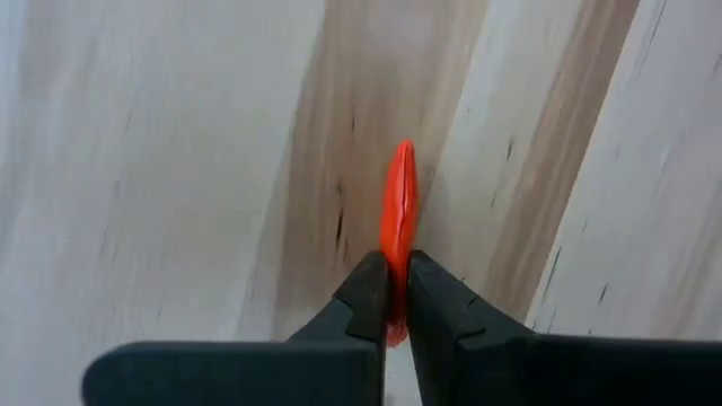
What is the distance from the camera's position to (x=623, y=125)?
109 millimetres

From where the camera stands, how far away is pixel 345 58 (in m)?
0.100

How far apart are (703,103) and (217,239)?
0.496ft

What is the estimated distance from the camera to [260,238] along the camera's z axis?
4.14 inches

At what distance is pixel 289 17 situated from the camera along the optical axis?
97 millimetres

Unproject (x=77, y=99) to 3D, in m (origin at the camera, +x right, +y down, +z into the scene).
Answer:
(-0.075, -0.028, 0.095)

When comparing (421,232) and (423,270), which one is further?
(421,232)

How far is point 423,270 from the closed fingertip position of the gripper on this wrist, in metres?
0.021

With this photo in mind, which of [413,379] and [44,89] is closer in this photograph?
[44,89]

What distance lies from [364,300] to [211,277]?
0.055m

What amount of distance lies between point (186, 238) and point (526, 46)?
11.1 cm

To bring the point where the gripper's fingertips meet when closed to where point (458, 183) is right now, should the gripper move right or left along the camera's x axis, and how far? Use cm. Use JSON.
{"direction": "right", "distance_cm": 1.8}

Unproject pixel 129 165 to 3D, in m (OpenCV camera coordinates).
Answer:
(-0.064, -0.011, 0.099)

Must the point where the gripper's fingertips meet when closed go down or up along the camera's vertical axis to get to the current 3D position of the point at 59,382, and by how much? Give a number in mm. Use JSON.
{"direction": "down", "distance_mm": 33}

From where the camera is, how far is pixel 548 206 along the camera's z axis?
4.38 inches

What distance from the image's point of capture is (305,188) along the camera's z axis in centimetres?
10.4

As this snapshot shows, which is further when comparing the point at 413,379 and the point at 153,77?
the point at 413,379

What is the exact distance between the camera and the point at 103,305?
0.104 metres

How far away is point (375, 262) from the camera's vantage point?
95 mm

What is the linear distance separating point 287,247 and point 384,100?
0.050 meters

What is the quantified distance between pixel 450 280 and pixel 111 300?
9.5 cm

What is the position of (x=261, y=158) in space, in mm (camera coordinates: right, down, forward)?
(-28, -13, 102)

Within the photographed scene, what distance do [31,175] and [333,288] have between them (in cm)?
8.8

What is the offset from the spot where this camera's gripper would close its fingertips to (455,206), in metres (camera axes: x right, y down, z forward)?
(0.017, -0.019, -0.001)

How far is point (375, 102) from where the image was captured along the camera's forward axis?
0.335 feet
